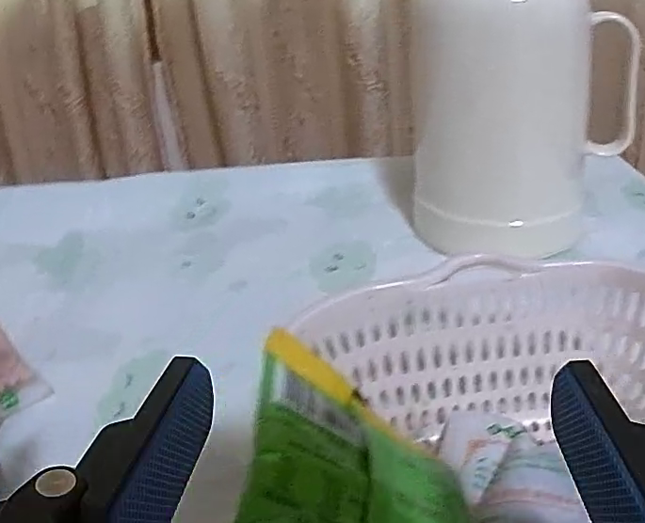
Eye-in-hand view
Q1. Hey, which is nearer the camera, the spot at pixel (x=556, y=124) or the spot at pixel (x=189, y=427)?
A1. spot at pixel (x=189, y=427)

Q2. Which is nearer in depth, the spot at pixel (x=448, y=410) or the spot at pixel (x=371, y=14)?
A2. spot at pixel (x=448, y=410)

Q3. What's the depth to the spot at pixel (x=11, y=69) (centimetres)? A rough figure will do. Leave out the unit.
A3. 88

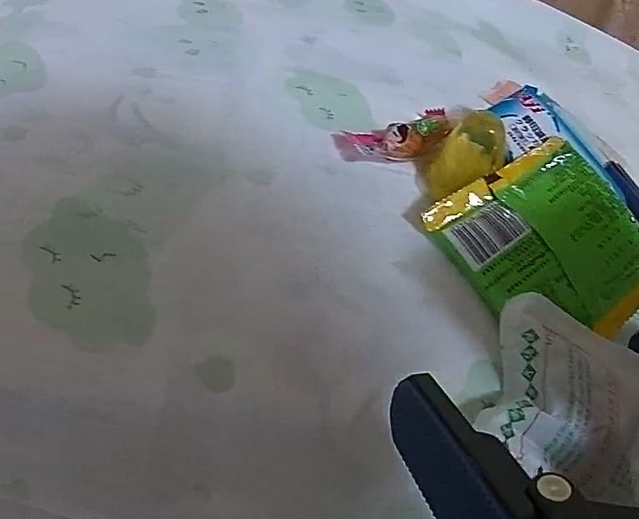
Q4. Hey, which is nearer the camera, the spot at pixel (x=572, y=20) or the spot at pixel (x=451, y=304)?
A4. spot at pixel (x=451, y=304)

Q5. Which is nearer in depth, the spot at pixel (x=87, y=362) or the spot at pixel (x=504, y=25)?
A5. spot at pixel (x=87, y=362)

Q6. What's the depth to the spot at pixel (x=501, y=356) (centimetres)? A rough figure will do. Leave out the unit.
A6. 19

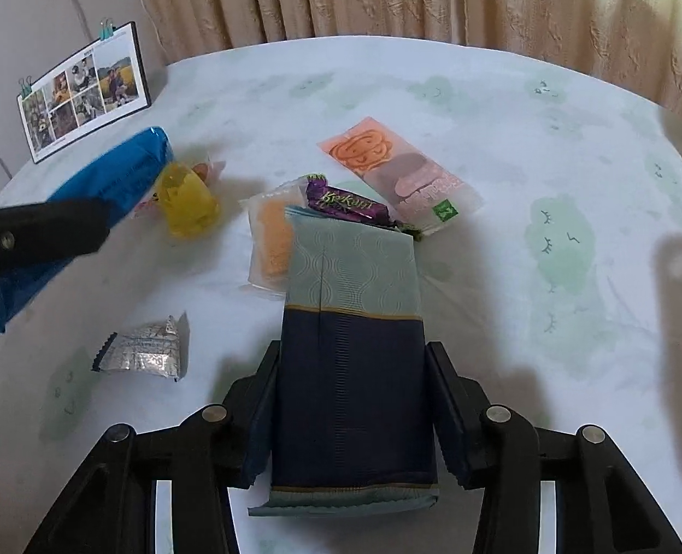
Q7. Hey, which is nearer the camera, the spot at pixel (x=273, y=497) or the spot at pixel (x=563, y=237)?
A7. spot at pixel (x=273, y=497)

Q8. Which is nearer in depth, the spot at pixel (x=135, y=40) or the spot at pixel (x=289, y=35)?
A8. spot at pixel (x=135, y=40)

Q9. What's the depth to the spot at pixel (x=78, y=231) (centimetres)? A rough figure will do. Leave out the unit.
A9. 8

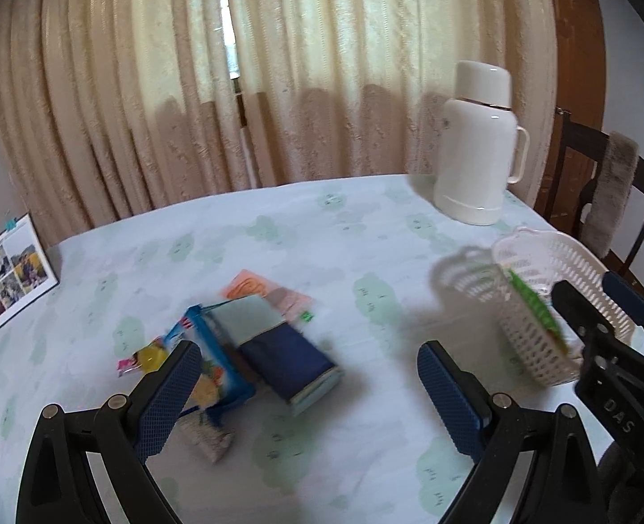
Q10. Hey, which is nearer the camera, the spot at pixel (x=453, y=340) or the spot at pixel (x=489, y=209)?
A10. spot at pixel (x=453, y=340)

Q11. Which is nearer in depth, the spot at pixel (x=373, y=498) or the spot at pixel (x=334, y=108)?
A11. spot at pixel (x=373, y=498)

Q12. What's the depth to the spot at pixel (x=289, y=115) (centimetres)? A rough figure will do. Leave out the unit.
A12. 69

